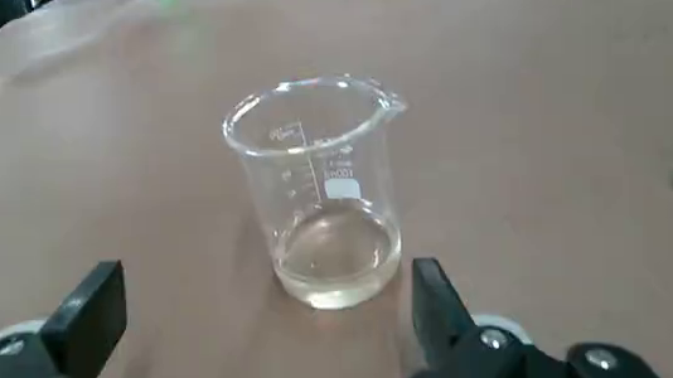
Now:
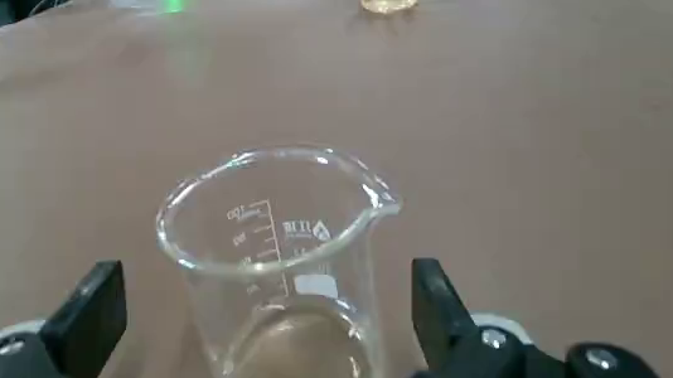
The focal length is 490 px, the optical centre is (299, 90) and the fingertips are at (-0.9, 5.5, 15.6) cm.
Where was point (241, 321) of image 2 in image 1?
[288, 215]
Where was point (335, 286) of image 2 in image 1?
[358, 188]
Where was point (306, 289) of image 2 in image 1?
[335, 193]
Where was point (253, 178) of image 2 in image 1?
[290, 103]
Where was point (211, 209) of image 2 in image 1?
[255, 130]
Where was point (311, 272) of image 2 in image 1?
[339, 176]
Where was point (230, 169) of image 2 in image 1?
[272, 95]
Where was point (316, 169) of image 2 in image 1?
[338, 92]
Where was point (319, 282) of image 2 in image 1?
[345, 185]
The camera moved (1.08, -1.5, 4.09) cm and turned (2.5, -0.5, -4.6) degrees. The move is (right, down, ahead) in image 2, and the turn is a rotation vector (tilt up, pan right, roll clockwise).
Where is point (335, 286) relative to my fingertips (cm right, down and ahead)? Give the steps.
In image 1: (358, 188)
Lens distortion: small
Without the rotation = (358, 188) rotated by (-2.5, 0.5, 4.6) degrees = (354, 215)
Parallax in y = 215 - 286 = -71 px
Pixels from centre = 215 - 90 = 125 px
Depth = (focal length * move down - pixels from centre * move ahead) / parallax = (490 * (-1.5) - 125 * 4.09) / (-71) = (-735 - 511.25) / (-71) = -1246.25 / (-71) = 17.6 cm
Right of the camera = (x - centre x) * depth / focal length = (335 - 299) * 17.6 / 490 = 1.3 cm
Down from the camera = (y - centre y) * depth / focal length = (286 - 90) * 17.6 / 490 = 7.0 cm
From the fingertips = (right, down, depth) - fingertips = (1.3, 7.0, 17.6) - (-0.9, 5.5, 15.6) = (2.2, 1.5, 2.0) cm
If I closed now, would that point be between the fingertips? no
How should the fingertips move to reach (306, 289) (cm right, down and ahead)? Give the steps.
In image 1: (335, 193)
Lens distortion: small
Without the rotation = (335, 193) rotated by (-2.5, 0.5, 4.6) degrees = (330, 218)
Parallax in y = 218 - 289 = -71 px
Pixels from centre = 218 - 90 = 128 px
Depth = (focal length * move down - pixels from centre * move ahead) / parallax = (490 * (-1.5) - 128 * 4.09) / (-71) = (-735 - 523.52) / (-71) = -1258.52 / (-71) = 17.7 cm
Right of the camera = (x - centre x) * depth / focal length = (306 - 299) * 17.7 / 490 = 0.3 cm
Down from the camera = (y - centre y) * depth / focal length = (289 - 90) * 17.7 / 490 = 7.2 cm
From the fingertips = (right, down, depth) - fingertips = (0.3, 7.2, 17.7) - (-0.9, 5.5, 15.6) = (1.2, 1.7, 2.1) cm
If I closed now, would that point be between the fingertips? no
